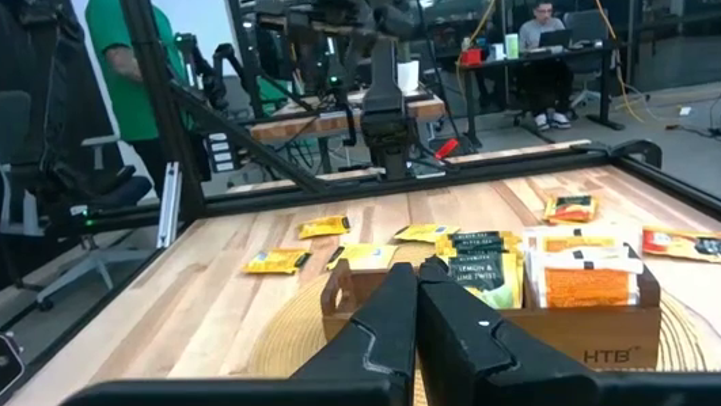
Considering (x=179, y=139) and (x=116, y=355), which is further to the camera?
(x=179, y=139)

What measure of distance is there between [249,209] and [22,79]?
2.807 meters

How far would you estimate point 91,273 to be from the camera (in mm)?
2806

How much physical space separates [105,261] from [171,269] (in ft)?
8.236

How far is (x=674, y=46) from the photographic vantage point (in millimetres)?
4189

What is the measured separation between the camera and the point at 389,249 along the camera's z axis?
0.542 metres

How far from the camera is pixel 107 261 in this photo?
2736 millimetres

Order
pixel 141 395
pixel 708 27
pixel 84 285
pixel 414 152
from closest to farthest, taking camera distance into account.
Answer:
pixel 141 395 → pixel 414 152 → pixel 84 285 → pixel 708 27

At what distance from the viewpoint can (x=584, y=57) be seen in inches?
157.63

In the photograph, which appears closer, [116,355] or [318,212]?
[116,355]

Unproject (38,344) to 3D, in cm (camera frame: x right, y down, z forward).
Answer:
(-151.2, 66.6, 211.1)

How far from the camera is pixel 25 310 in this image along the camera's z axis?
8.017 feet

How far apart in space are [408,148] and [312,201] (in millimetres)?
188

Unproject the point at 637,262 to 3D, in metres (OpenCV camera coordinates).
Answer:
(0.188, 0.040, 0.289)

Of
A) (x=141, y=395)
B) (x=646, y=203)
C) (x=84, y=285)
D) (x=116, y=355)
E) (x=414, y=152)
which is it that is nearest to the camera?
(x=141, y=395)

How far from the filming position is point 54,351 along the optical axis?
1.499 ft

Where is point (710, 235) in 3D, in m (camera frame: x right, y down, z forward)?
(0.377, 0.035, 0.454)

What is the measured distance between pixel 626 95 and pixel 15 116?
5.028m

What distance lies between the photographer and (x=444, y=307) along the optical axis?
0.079 metres

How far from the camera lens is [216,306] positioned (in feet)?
1.625

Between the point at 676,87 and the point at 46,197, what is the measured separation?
5.245m

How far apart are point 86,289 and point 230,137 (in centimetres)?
237.6

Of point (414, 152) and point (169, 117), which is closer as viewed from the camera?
point (169, 117)
